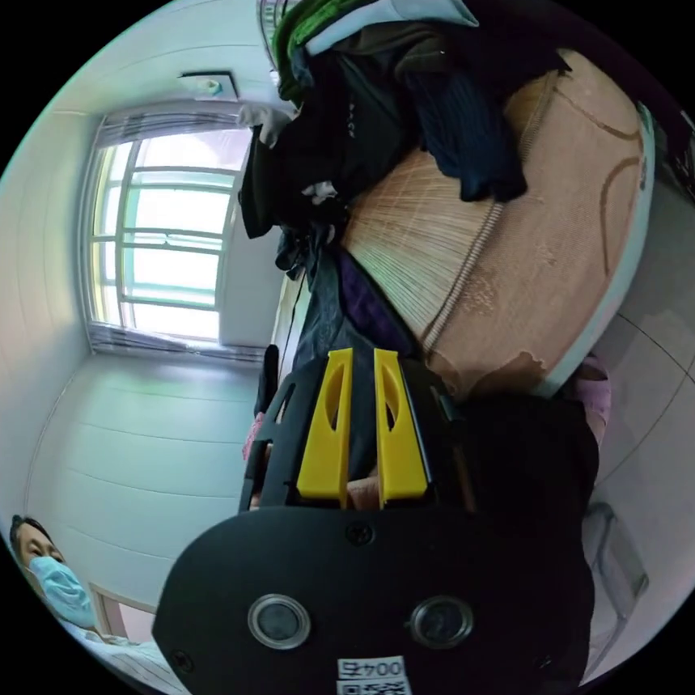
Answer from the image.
Is the surface at (167,292) nearer the camera than the surface at (467,268) is?
=> nope
What's the z-distance of the surface at (480,320) from the camera, in centimeters? Leave out the unit.
=> 16.2
Find the distance between the surface at (514,213) and the camera. [centimeters] Leave out the unit.
=> 11.8
